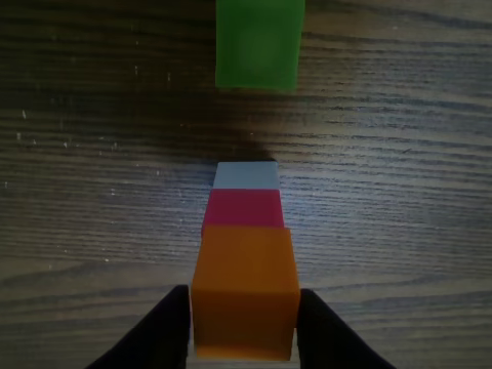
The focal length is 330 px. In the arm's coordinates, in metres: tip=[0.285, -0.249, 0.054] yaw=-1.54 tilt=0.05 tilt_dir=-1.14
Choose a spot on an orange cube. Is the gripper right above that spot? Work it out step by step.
Orange cube: pixel (244, 286)
Going straight down, the gripper lands at: (239, 308)
Offset right in the image ≈ 0.002 m
Offset up in the image ≈ 0.018 m
Image right, in the arm's axes = (cos(yaw), sin(yaw)) = (cos(-1.54), sin(-1.54)) = (0.031, -1.000)
Image up, in the arm's axes = (-sin(yaw), cos(yaw)) = (1.000, 0.031)
Move = offset right · image right + offset up · image up = 0.002 · (0.031, -1.000) + 0.018 · (1.000, 0.031) = (0.018, -0.001) m
Goal = tip + move = (0.285, -0.249) + (0.018, -0.001) = (0.303, -0.250) m
Length of the move = √(0.018² + (-0.001)²) = 0.018 m
Lined up (within 0.02 m)? 0.018 < 0.02, so yes
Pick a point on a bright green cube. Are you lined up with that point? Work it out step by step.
Bright green cube: pixel (258, 24)
Going straight down, the gripper lands at: (239, 308)
Offset right in the image ≈ 0.005 m
Offset up in the image ≈ 0.074 m
Image right, in the arm's axes = (cos(yaw), sin(yaw)) = (cos(-1.54), sin(-1.54)) = (0.031, -1.000)
Image up, in the arm's axes = (-sin(yaw), cos(yaw)) = (1.000, 0.031)
Move = offset right · image right + offset up · image up = 0.005 · (0.031, -1.000) + 0.074 · (1.000, 0.031) = (0.074, -0.003) m
Goal = tip + move = (0.285, -0.249) + (0.074, -0.003) = (0.359, -0.252) m
Length of the move = √(0.074² + (-0.003)²) = 0.074 m
Lined up (within 0.02 m)? 0.074 ≥ 0.02, so no
